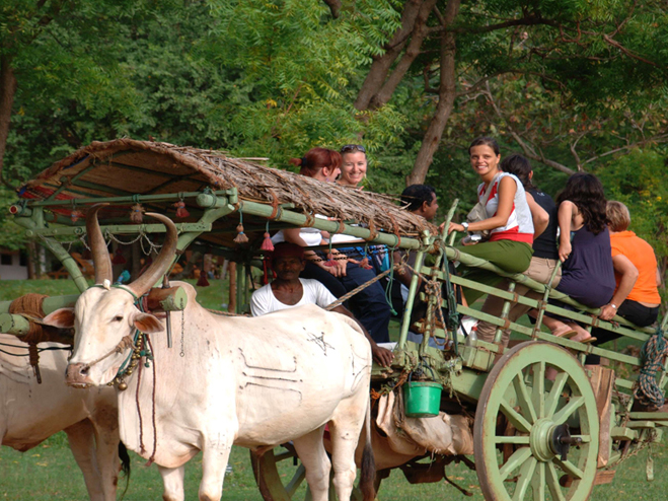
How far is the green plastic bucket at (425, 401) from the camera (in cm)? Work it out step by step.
Endpoints: (403, 399), (440, 399)
Physical span ≈ 28.5 cm
Span in the image = 440 - 403 = 37 px
Focal length ≈ 2090 px
Depth = focal length * physical span / span in the image = 2090 * 28.5 / 37 = 1609.9 cm
